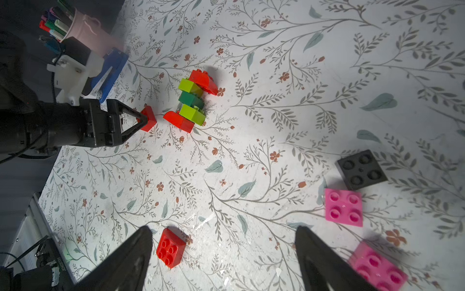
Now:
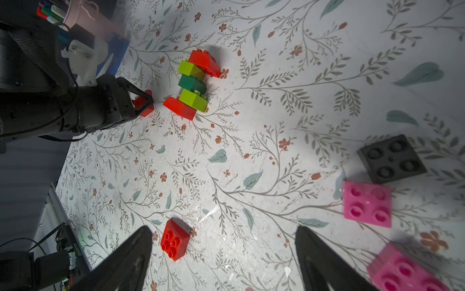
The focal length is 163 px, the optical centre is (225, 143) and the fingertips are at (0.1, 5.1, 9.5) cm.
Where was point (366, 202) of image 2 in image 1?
[343, 206]
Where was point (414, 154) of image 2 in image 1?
[378, 166]
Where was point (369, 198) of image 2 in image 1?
[345, 202]
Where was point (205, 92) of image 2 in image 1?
[203, 107]
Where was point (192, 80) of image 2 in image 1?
[192, 97]
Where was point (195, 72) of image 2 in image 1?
[194, 89]
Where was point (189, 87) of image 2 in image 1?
[189, 103]
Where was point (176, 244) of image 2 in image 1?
[173, 251]
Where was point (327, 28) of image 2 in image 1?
[309, 60]
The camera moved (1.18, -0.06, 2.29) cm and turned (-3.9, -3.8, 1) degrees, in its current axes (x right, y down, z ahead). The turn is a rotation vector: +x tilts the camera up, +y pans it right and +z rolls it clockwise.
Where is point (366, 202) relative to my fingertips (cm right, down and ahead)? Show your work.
In image 1: (343, 206)
Lens distortion: small
Corrected for the turn = (343, 206) rotated by (3.9, 3.8, -1) degrees = (358, 194)
Parallax in x = 358 - 366 = -8 px, too small to triangulate
Depth by eye ≈ 14.2 cm
Right of the camera ≈ 12.3 cm
Down from the camera ≈ 4.8 cm
Offset = (right, down, depth) - fingertips = (12.3, 4.8, 14.2) - (0.1, 5.1, 9.5) = (12.2, -0.3, 4.7) cm
Between the fingers? no
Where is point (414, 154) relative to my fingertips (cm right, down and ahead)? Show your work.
In image 1: (378, 166)
Lens distortion: small
Corrected for the turn = (378, 166) rotated by (3.9, 3.8, -1) degrees = (399, 153)
Parallax in x = 399 - 414 = -15 px
Pixels from centre = 399 - 225 = 174 px
Depth = (focal length * move right - pixels from centre * move ahead) / parallax = (163 * 1.18 - 174 * 2.29) / (-15) = (192.34 - 398.46) / (-15) = -206.12 / (-15) = 13.7 cm
Right of the camera = (x - centre x) * depth / focal length = (414 - 225) * 13.7 / 163 = 15.9 cm
Down from the camera = (y - centre y) * depth / focal length = (154 - 143) * 13.7 / 163 = 0.9 cm
Offset = (right, down, depth) - fingertips = (15.9, 0.9, 13.7) - (0.1, 5.1, 9.5) = (15.8, -4.2, 4.2) cm
Between the fingers? no
